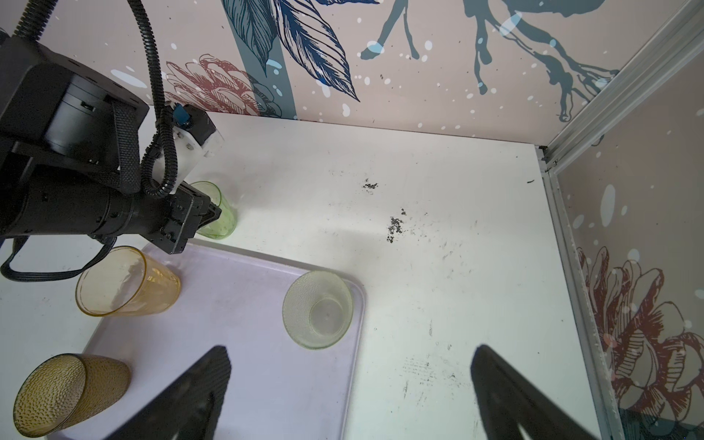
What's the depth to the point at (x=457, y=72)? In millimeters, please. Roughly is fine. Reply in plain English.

Judging by eye, the point at (x=457, y=72) is 439 mm from the camera.

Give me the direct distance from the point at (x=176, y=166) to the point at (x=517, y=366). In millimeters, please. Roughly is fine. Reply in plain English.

The estimated distance from the point at (x=517, y=366) to the point at (x=176, y=166) is 488 mm.

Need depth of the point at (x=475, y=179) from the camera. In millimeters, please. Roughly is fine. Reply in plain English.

In this image, the depth of the point at (x=475, y=179) is roughly 484 mm.

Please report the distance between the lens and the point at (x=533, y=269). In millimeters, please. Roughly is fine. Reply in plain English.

The camera is separated from the point at (x=533, y=269) by 410 mm.

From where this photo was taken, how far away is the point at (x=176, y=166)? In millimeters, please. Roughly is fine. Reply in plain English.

The z-distance from the camera to the point at (x=176, y=166) is 239 mm.

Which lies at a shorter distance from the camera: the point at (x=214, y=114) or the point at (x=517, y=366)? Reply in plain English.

Of the point at (x=214, y=114) and the point at (x=517, y=366), the shallower in depth is the point at (x=517, y=366).

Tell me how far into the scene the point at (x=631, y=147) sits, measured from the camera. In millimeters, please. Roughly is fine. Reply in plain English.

The depth of the point at (x=631, y=147) is 387 mm.

